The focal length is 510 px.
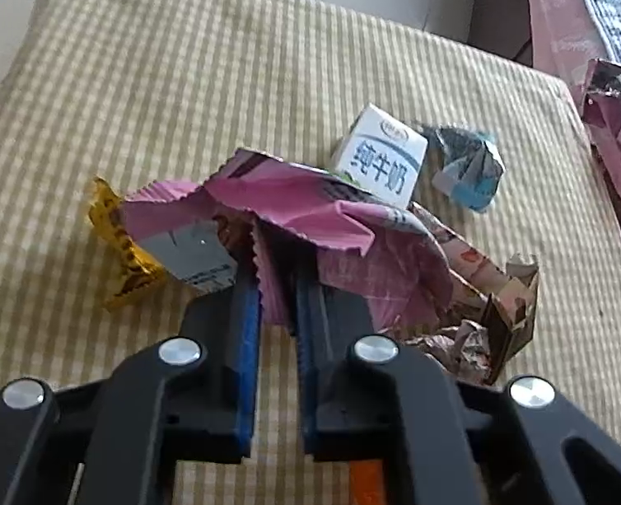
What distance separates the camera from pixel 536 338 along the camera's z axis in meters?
0.349

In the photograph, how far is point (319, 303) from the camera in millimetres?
97

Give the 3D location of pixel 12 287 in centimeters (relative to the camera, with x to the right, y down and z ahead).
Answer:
(-15.3, 2.6, 23.3)

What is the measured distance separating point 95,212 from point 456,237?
214 mm

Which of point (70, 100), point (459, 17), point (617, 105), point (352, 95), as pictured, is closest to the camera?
point (617, 105)

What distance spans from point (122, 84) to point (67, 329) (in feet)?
0.557

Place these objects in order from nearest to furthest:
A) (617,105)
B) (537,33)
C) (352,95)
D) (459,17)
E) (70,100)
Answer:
(617,105)
(70,100)
(352,95)
(537,33)
(459,17)

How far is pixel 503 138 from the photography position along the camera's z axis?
433 mm

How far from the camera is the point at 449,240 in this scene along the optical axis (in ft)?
1.029

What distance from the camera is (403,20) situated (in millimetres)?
1255

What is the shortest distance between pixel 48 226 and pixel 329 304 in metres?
0.214

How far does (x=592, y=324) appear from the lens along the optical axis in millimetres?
376

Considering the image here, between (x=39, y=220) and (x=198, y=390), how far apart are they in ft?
0.722

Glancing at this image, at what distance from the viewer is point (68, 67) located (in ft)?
0.973

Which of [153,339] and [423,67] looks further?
[423,67]

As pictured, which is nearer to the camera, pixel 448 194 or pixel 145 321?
pixel 145 321

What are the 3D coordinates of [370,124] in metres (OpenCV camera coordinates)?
(0.040, -0.083, 0.323)

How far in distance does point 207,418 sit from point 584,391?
1.188ft

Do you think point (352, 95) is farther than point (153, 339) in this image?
Yes

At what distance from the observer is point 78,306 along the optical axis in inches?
9.68

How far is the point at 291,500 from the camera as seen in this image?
0.247 metres

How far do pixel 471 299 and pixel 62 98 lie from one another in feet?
0.915

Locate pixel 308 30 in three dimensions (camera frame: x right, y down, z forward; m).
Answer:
(-0.001, -0.185, 0.397)
